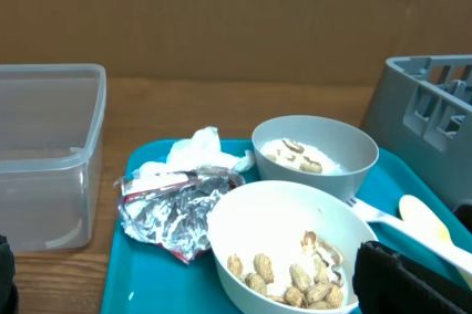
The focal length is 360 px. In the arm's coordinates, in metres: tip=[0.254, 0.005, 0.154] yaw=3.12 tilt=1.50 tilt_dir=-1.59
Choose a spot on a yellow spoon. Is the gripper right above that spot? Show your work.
Yellow spoon: pixel (419, 216)
Going straight down, the gripper lands: below the image
Error right in the image: about 0.219 m
Error up in the image: about 0.177 m
Image right, in the arm's axes = (cos(yaw), sin(yaw)) = (cos(3.12), sin(3.12)) = (-1.000, 0.022)
Image up, in the arm's axes = (-sin(yaw), cos(yaw)) = (-0.022, -1.000)
Move = error right * image right + error up * image up = 0.219 * (-1.000, 0.022) + 0.177 * (-0.022, -1.000) = (-0.223, -0.172) m
Goal = tip + move = (0.254, 0.005) + (-0.223, -0.172) = (0.031, -0.167) m
Distance to move = sqrt((-0.223)^2 + (-0.172)^2) = 0.282 m
Lined up (within 0.02 m)? 0.282 >= 0.02, so no
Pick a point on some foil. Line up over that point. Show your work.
Foil: pixel (165, 206)
Going straight down, the gripper lands: below the image
Error right in the image: about -0.011 m
Error up in the image: about 0.165 m
Image right, in the arm's axes = (cos(yaw), sin(yaw)) = (cos(3.12), sin(3.12)) = (-1.000, 0.022)
Image up, in the arm's axes = (-sin(yaw), cos(yaw)) = (-0.022, -1.000)
Move = error right * image right + error up * image up = -0.011 * (-1.000, 0.022) + 0.165 * (-0.022, -1.000) = (0.007, -0.165) m
Goal = tip + move = (0.254, 0.005) + (0.007, -0.165) = (0.261, -0.160) m
Distance to move = sqrt(0.007^2 + (-0.165)^2) = 0.165 m
Already lined up (within 0.02 m)? 0.165 >= 0.02, so no
